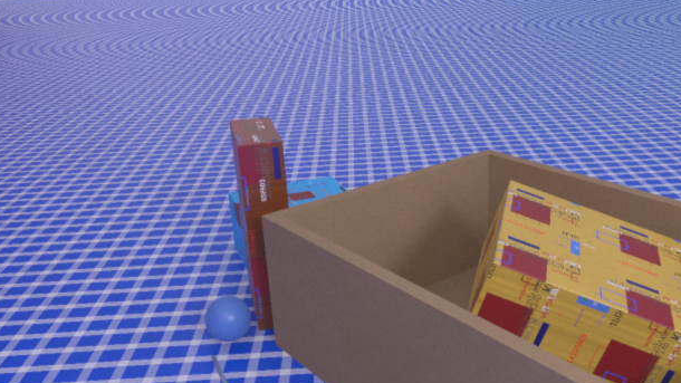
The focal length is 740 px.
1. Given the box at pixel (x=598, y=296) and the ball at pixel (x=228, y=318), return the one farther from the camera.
The ball.
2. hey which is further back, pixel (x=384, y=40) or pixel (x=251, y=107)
Pixel (x=384, y=40).
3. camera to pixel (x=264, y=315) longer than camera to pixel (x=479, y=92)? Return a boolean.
False
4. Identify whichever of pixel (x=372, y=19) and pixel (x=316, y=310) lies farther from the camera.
Pixel (x=372, y=19).
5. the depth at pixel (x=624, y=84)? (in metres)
1.53m.
